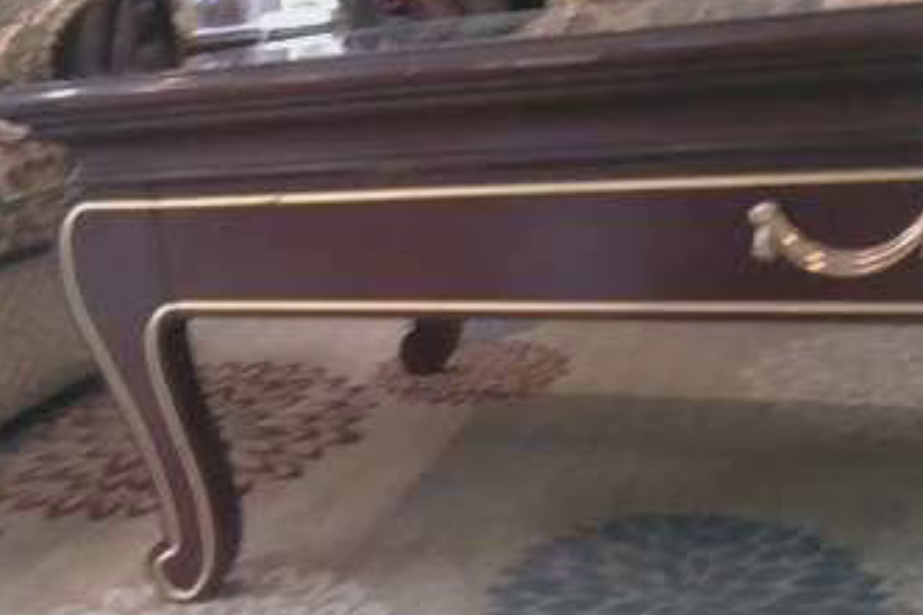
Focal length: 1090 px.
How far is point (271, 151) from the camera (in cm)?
88.2
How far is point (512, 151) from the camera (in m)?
0.808
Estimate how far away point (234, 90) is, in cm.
84.8
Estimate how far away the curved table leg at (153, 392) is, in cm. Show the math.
Actual span: about 39.0 cm
Opposite edges: (99, 213), (213, 591)
Span in the image = sqrt((213 - 99)^2 + (591 - 213)^2) = 395 px
Depth = focal length * actual span / span in the image = 1090 * 39.0 / 395 = 107.6 cm
